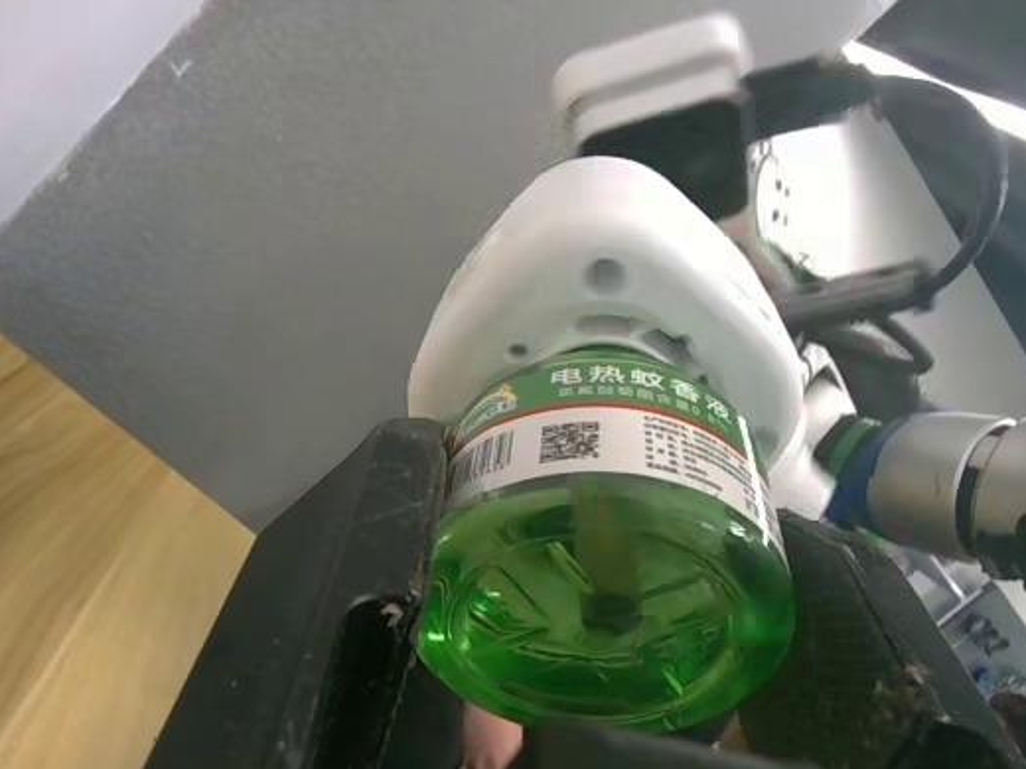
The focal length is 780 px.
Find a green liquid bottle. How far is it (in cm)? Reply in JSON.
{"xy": [610, 586], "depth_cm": 8.2}
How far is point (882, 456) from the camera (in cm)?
32.8
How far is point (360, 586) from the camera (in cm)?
6.4
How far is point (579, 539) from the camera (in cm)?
7.8
